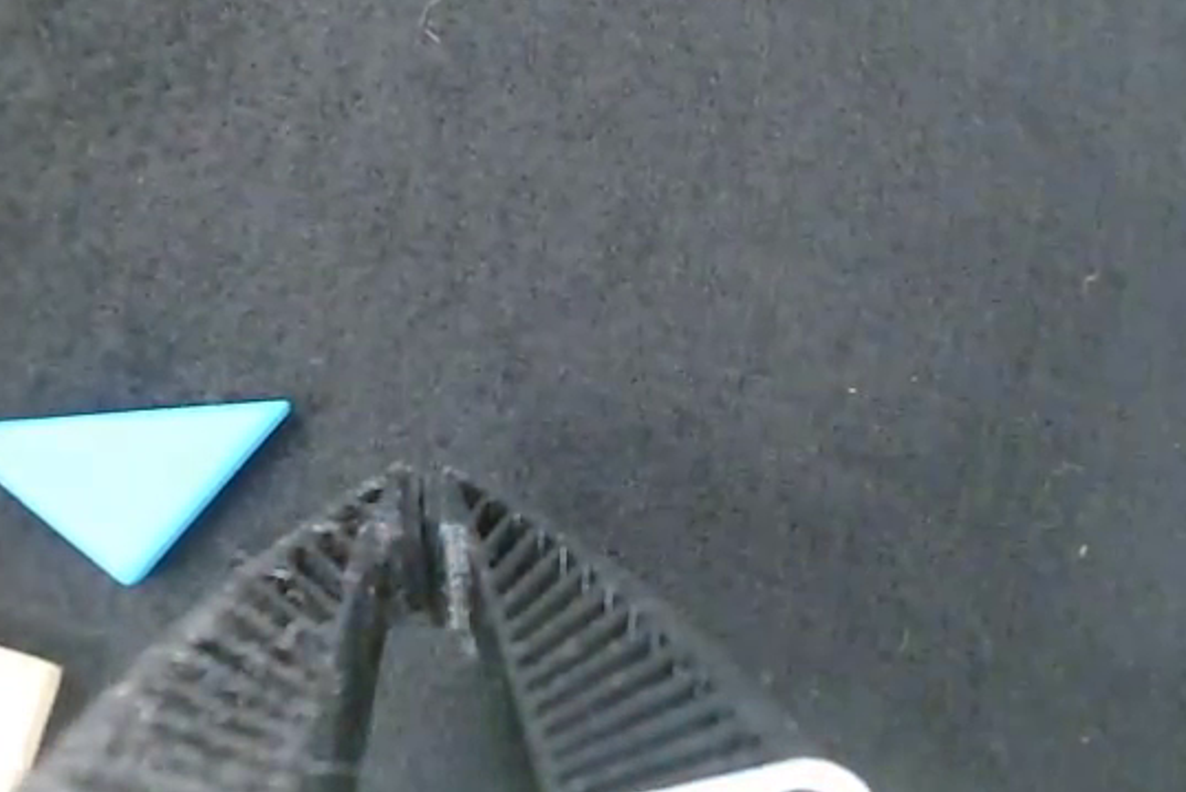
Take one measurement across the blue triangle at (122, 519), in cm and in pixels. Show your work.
True span ≈ 2.5 cm
Edge pixels: (114, 410), (128, 586)
Span in pixels = √((128 − 114)² + (586 − 410)²) = 177 px
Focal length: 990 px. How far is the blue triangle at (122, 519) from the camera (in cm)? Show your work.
Distance from the camera = focal length × true span ÷ span in pixels = 990 × 2.5 ÷ 177 = 14.0 cm
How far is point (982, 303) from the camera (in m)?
0.177
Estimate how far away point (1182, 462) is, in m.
0.179
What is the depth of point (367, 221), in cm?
16.1
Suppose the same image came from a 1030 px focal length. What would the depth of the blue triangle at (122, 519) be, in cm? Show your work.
Distance from the camera = focal length × true span ÷ span in pixels = 1030 × 2.5 ÷ 177 = 14.5 cm
